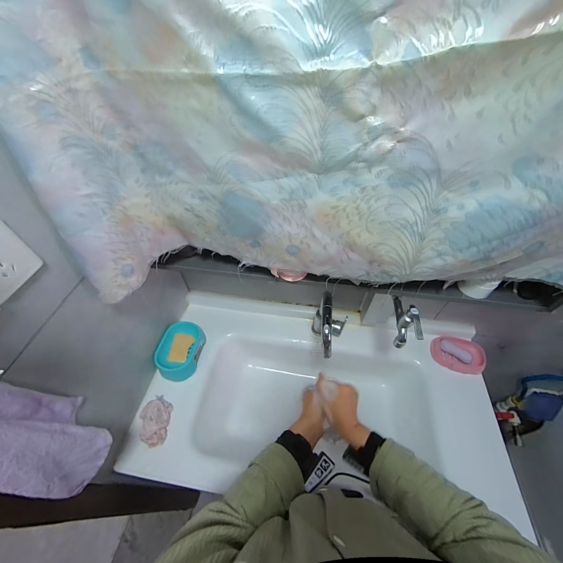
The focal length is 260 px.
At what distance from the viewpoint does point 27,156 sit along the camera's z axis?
32.7 cm

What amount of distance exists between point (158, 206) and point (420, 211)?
1.443 ft

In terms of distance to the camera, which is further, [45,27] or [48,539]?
[48,539]

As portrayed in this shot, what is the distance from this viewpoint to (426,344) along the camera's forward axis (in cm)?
76.5

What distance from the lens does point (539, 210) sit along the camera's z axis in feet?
1.070

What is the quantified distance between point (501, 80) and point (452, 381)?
27.06 inches

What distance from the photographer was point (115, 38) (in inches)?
11.78

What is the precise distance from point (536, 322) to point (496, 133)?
0.927 m

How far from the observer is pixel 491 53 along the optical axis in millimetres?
250

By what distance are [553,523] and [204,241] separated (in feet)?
5.486

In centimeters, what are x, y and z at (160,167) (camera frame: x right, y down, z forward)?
(-19.4, -18.2, 41.6)

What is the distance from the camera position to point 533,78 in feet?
0.867

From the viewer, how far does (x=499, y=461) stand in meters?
0.603

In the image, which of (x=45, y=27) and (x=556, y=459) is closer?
(x=45, y=27)

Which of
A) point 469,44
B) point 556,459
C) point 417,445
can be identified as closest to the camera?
point 469,44

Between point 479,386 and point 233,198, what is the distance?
0.775 meters

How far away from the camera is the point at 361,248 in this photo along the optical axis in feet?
1.449

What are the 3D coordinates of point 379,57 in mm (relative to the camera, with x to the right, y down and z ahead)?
(98, -225, 265)

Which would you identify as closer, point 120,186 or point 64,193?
point 64,193

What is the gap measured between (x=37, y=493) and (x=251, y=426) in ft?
1.641

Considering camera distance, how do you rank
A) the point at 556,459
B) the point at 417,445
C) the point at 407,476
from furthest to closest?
the point at 556,459 → the point at 417,445 → the point at 407,476

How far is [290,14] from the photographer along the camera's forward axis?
0.254m

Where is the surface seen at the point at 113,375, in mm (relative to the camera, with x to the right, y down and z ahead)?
(-386, 215, 592)
